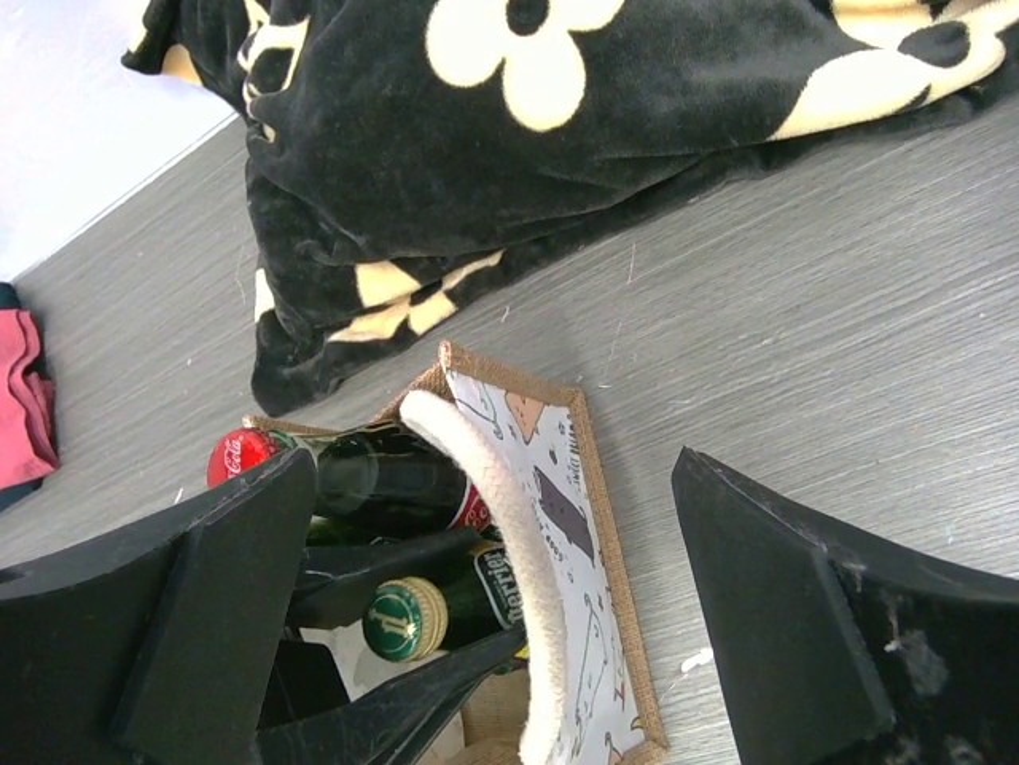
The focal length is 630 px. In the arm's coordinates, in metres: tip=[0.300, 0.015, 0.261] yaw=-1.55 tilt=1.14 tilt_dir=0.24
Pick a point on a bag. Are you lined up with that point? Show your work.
Bag: at (597, 480)
Going straight down, the gripper lands at: (513, 469)
Error right in the image ≈ -0.047 m (as if seen from straight overhead; perspective puts the point's pixel right of the landing spot)
Error up in the image ≈ 0.014 m
Image right, in the arm's axes = (cos(yaw), sin(yaw)) = (cos(-1.55), sin(-1.55)) = (0.021, -1.000)
Image up, in the arm's axes = (-sin(yaw), cos(yaw)) = (1.000, 0.021)
Move = error right × image right + error up × image up = -0.047 × (0.021, -1.000) + 0.014 × (1.000, 0.021) = (0.013, 0.047) m
Goal = tip + move = (0.300, 0.015) + (0.013, 0.047) = (0.313, 0.062) m
Distance to move = √(0.013² + 0.047²) = 0.049 m
Lined up (within 0.02 m)? 0.049 ≥ 0.02, so no
